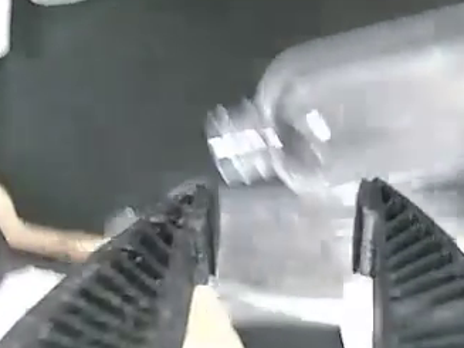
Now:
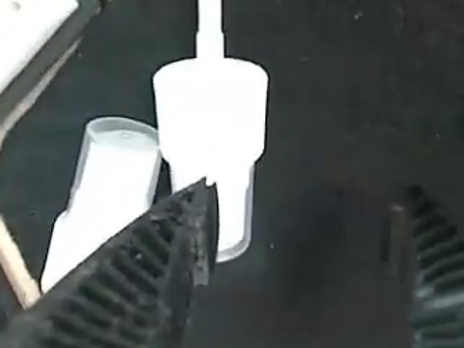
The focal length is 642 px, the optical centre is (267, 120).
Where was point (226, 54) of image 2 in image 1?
out of view
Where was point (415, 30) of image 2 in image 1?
out of view
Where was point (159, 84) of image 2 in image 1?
out of view
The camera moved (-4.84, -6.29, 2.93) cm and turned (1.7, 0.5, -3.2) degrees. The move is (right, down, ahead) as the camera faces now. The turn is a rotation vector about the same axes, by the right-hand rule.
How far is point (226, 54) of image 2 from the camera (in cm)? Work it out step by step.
Same point in image 1: out of view, so can't triangulate
Depth ~ 14.1 cm
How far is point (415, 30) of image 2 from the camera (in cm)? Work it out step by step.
Same point in image 1: out of view, so can't triangulate
Depth ~ 13.9 cm
